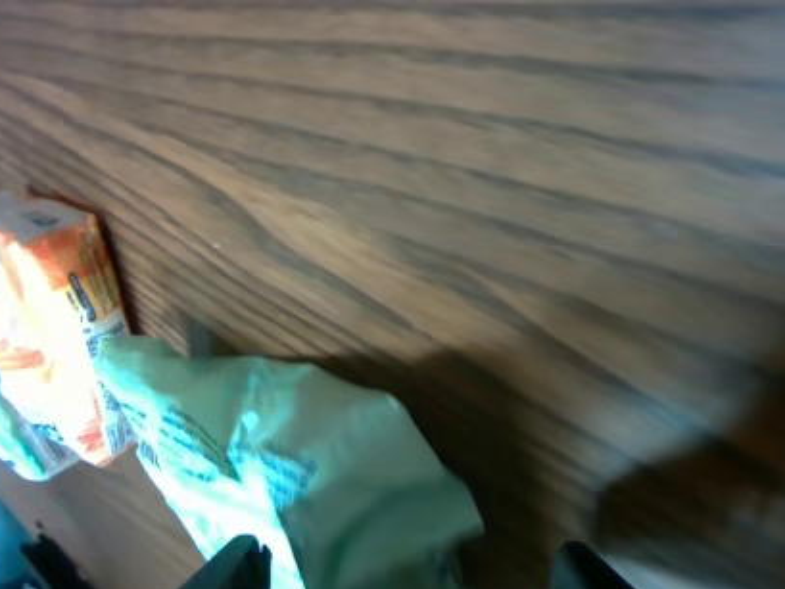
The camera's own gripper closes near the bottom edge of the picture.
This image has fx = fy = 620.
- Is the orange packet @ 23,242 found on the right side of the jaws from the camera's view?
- Nope.
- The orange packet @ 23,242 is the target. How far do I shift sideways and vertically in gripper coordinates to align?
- 10.3 cm left, then 2.9 cm up.
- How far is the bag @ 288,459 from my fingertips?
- 2.9 cm.
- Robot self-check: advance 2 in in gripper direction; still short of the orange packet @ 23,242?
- Yep.
